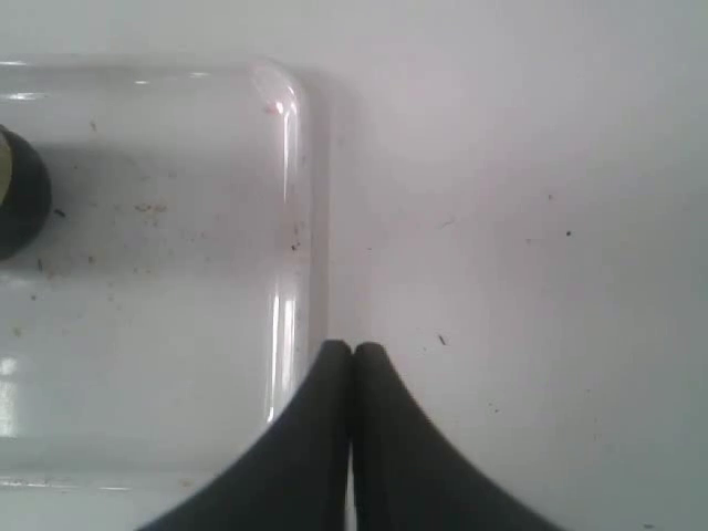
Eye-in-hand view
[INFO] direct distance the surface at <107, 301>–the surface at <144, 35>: 5.3 inches
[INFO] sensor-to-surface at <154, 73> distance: 10.7 inches
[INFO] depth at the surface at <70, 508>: 9.2 inches
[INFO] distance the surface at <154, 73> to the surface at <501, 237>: 7.4 inches
